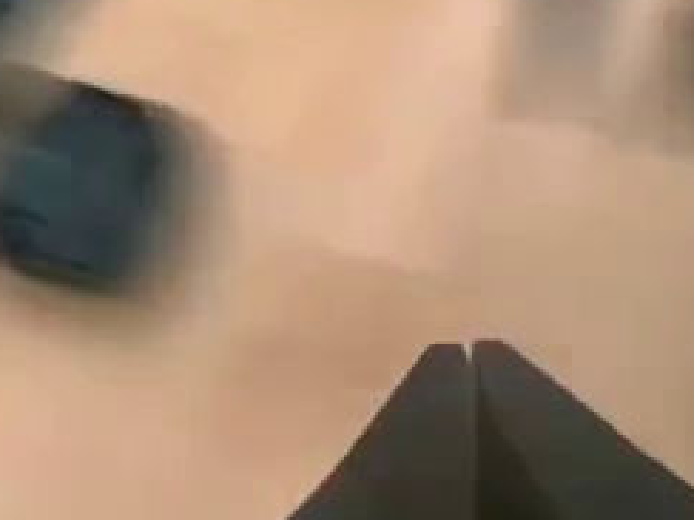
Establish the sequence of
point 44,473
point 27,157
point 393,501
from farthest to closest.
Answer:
point 27,157, point 44,473, point 393,501

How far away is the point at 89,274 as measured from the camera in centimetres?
33.1

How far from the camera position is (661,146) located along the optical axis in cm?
40.1

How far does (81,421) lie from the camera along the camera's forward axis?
31.7 centimetres

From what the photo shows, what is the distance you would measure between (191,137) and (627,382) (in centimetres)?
20.0

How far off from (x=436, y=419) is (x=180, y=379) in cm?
25.5

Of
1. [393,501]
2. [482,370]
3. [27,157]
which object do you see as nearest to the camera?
[393,501]

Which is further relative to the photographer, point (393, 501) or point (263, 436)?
point (263, 436)

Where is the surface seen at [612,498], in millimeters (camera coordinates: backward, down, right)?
(-68, 18, 20)

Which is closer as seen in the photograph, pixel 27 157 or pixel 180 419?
pixel 180 419

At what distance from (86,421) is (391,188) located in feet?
0.488

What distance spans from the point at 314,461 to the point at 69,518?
0.262 ft

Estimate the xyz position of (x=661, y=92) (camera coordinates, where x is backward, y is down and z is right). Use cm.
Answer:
(-42.0, -7.8, 14.6)

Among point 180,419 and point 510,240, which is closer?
point 180,419

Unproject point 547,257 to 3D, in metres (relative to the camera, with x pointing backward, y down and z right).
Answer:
(-0.366, -0.001, 0.080)

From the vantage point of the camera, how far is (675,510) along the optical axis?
67mm

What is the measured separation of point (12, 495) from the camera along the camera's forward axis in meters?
0.302

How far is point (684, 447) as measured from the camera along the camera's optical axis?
1.068ft

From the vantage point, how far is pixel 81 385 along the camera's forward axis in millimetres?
324

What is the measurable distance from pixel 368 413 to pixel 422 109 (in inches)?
5.72

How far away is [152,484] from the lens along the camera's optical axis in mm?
307

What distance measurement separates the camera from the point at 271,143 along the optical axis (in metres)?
0.388

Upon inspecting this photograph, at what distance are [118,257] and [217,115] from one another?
91 millimetres
